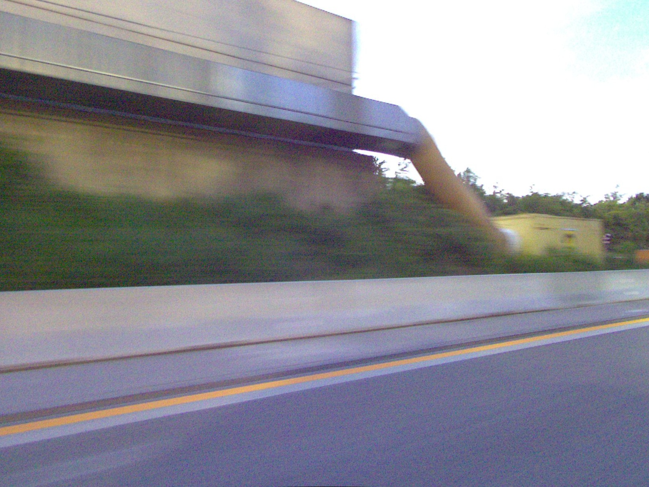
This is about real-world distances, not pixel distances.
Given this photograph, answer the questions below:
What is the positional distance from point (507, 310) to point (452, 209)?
259 inches

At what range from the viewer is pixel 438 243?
12.6 m

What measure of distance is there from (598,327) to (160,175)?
35.7ft

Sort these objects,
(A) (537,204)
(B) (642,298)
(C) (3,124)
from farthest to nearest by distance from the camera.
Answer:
(A) (537,204) > (B) (642,298) > (C) (3,124)

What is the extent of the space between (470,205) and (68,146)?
13.5 meters

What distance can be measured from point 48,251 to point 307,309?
4.87 m

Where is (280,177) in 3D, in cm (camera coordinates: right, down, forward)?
(-140, -205, 1287)

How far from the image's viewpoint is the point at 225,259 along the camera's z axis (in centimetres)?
828

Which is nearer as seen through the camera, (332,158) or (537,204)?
(332,158)

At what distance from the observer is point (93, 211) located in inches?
338

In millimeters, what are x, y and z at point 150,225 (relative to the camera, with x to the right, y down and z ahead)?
(-3526, -359, 8129)

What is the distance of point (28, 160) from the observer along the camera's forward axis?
872 centimetres

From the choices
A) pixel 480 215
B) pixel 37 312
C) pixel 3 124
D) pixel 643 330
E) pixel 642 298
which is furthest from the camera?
pixel 480 215

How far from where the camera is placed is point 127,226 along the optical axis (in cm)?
796

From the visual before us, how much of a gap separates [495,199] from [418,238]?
57392mm

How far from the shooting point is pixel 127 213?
7.82 meters

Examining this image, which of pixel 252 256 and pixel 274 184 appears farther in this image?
pixel 274 184

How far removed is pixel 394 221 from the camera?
12.4 metres

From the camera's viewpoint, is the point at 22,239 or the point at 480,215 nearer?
the point at 22,239

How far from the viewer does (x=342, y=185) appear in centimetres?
1397

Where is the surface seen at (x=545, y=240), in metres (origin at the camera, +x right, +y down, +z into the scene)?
(10.22, -0.12, 18.35)

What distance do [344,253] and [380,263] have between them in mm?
1136

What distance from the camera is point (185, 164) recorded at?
37.4ft
